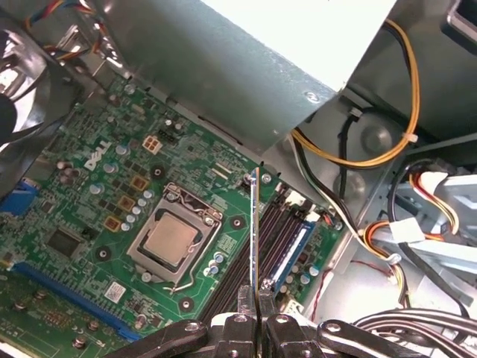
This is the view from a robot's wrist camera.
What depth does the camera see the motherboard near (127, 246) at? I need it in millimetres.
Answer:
Estimated at 228 mm.
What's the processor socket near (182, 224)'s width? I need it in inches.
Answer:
Probably around 1.9 in.
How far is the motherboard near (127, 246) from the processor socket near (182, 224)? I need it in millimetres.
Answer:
46 mm
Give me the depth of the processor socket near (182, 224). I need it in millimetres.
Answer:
It's about 230 mm away.
